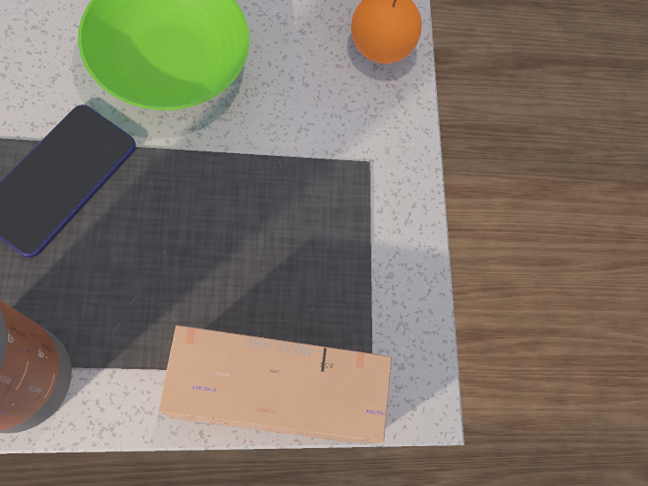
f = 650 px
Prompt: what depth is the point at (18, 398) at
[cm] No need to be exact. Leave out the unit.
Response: 44

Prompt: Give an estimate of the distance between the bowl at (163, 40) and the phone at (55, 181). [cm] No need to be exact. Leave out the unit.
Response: 18

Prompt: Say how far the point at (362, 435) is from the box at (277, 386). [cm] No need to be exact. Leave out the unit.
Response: 7

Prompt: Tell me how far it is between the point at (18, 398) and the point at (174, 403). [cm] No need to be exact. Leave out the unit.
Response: 10

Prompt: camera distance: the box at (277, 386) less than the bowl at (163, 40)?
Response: Yes.

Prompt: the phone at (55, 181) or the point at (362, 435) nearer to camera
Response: point at (362, 435)

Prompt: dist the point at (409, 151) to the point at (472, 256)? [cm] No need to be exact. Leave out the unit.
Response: 91

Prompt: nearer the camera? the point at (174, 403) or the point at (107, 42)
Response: point at (174, 403)

